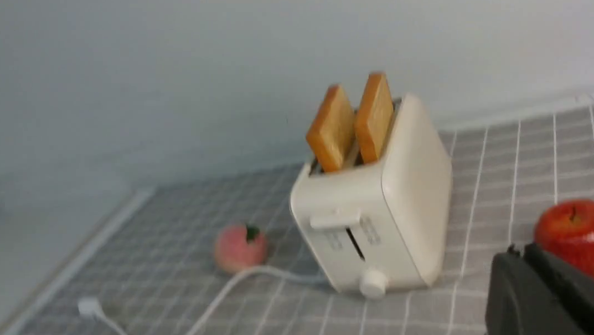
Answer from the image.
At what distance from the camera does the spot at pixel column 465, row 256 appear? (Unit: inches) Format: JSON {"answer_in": 19.1}
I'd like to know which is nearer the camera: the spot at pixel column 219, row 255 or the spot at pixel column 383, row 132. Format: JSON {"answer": "spot at pixel column 383, row 132"}
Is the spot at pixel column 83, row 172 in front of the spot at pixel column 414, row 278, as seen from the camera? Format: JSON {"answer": false}
